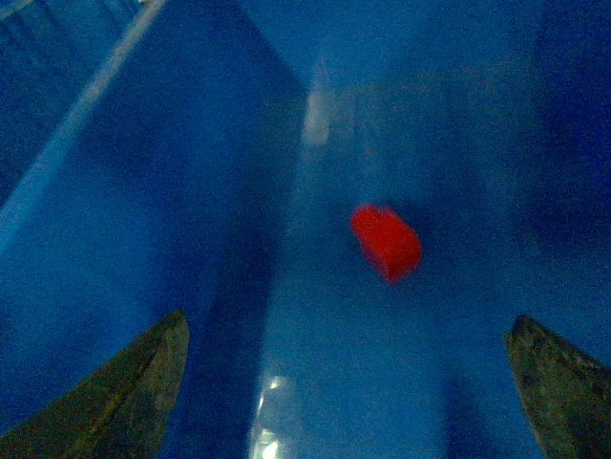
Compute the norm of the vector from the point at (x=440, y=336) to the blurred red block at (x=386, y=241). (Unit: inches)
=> 3.1
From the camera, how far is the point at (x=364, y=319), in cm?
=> 29.7
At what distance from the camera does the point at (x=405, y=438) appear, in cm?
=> 24.6
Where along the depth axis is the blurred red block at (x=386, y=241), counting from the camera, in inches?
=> 11.3
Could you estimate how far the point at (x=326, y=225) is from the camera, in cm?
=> 35.8
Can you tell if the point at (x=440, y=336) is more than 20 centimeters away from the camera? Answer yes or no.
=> yes
